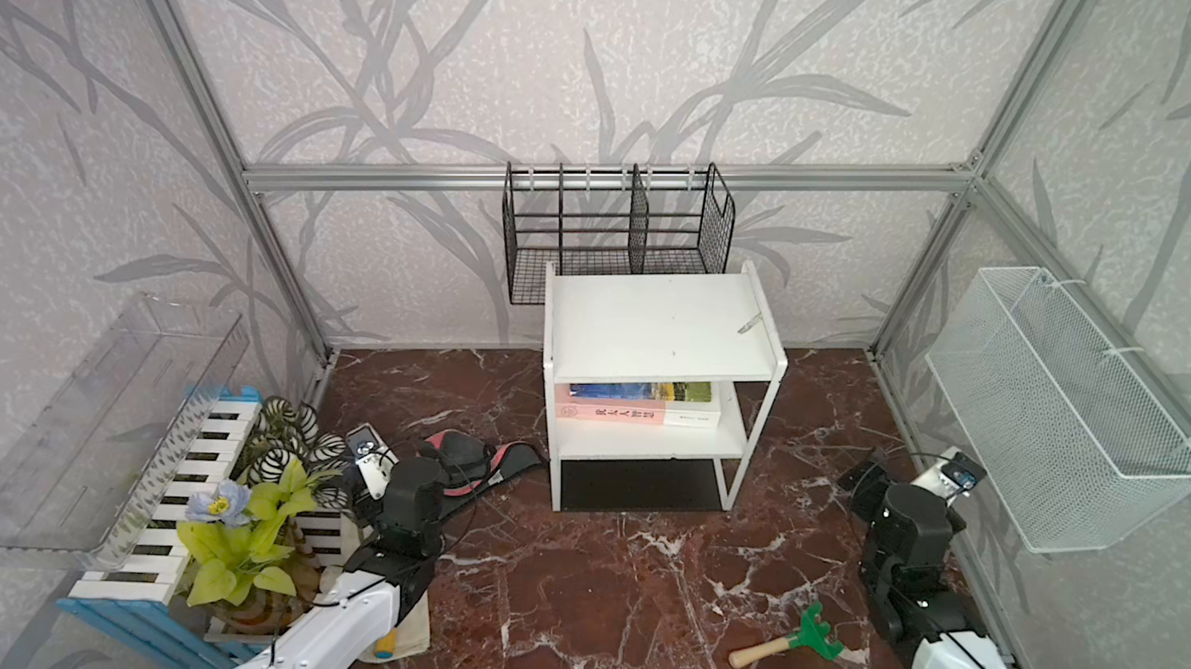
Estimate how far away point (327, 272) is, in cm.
112.7
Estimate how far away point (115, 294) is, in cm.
72.9
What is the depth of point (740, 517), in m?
0.990
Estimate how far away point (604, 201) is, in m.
1.028
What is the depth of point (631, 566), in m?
0.931
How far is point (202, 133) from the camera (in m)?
0.885
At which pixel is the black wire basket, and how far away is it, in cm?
(570, 215), 104.4 cm
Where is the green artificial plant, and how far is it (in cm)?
(231, 532), 72.5 cm
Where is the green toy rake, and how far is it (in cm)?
(814, 635), 86.1 cm
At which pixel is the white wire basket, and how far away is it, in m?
(1053, 451), 0.804 m
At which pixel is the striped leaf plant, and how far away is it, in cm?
(283, 434), 78.2 cm
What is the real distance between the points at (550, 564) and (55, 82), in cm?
86.1
